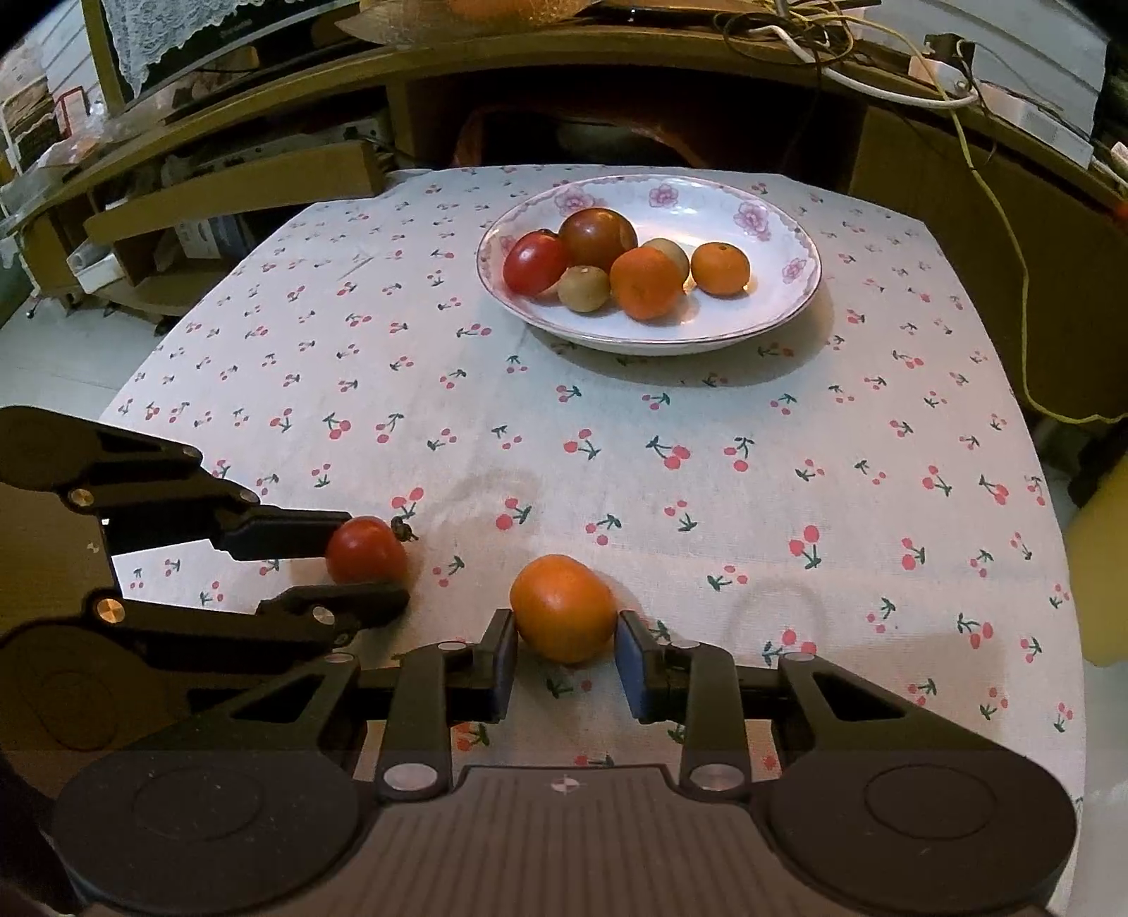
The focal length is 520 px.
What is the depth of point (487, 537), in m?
0.196
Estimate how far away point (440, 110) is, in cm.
39.8
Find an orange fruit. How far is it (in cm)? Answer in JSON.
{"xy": [565, 612], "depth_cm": 13.5}
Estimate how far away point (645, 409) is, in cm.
22.5
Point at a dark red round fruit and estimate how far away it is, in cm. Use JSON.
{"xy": [366, 552], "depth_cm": 17.0}
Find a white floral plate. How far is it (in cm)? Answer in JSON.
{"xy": [691, 211], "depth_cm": 29.5}
